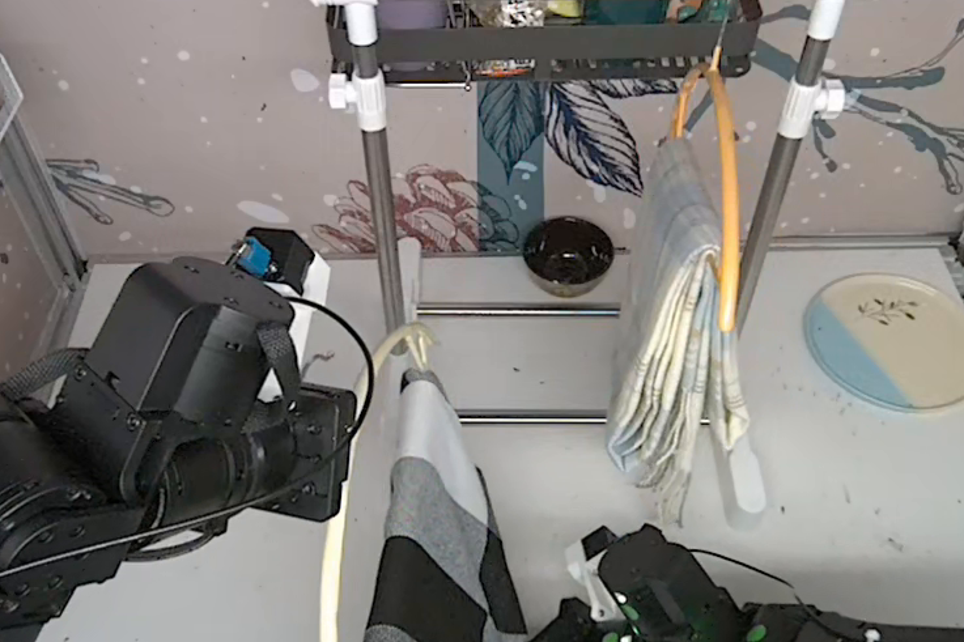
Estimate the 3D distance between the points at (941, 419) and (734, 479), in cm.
28.1
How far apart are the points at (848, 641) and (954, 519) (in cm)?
48.1
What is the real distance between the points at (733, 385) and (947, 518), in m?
0.376
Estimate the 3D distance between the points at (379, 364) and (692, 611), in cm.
28.0
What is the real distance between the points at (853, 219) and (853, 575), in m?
0.515
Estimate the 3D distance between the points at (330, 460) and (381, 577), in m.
0.234
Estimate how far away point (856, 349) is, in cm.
112.7
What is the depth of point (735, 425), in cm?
82.6
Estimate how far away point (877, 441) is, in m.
1.065
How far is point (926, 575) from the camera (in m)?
0.961
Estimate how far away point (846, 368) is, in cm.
111.0
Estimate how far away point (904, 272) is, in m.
1.216
